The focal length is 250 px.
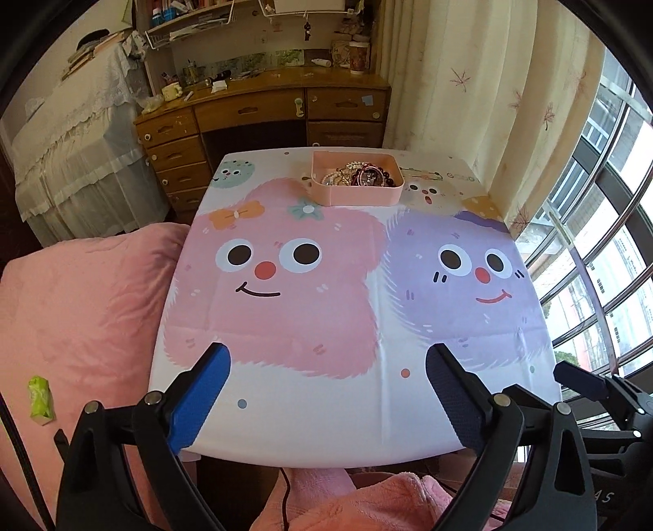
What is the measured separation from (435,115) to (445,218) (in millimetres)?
324

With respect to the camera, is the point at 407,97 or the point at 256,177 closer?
the point at 256,177

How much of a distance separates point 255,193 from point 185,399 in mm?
476

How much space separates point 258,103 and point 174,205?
31.53 inches

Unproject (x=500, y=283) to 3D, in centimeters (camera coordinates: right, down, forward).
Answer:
(31.2, 1.1, 36.8)

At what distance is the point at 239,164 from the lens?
54.9cm

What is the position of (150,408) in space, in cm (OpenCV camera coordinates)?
(-6.0, 4.5, 6.2)

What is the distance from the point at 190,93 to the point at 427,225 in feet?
3.857

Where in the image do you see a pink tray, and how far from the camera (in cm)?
(384,196), 44.0 cm

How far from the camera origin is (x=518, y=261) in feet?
1.292

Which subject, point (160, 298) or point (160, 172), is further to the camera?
point (160, 172)

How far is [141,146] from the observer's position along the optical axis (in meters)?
0.931

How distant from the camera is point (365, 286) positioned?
0.367m

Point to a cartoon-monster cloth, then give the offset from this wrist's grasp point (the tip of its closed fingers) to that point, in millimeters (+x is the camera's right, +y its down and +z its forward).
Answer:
(327,417), offset (3, 135, 142)

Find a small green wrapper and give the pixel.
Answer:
(40, 397)

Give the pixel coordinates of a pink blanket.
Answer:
[82, 302]

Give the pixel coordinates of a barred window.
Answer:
[604, 245]

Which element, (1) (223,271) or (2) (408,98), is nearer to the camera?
(1) (223,271)

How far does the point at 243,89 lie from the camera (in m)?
0.768

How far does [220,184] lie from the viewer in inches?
20.01

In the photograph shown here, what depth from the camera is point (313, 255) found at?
399 mm

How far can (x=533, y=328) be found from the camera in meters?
0.319
